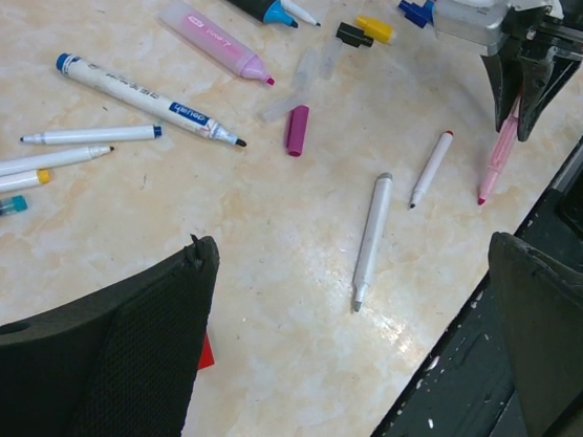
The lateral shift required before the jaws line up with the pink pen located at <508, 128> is 0.127 m to the right.
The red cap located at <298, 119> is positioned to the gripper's left.
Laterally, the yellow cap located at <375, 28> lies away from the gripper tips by 0.017 m to the right.
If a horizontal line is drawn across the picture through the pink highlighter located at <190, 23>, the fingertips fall below it.
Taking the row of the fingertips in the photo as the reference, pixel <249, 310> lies below it.
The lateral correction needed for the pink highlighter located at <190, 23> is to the left.
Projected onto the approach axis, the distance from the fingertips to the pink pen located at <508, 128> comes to 0.201 m.
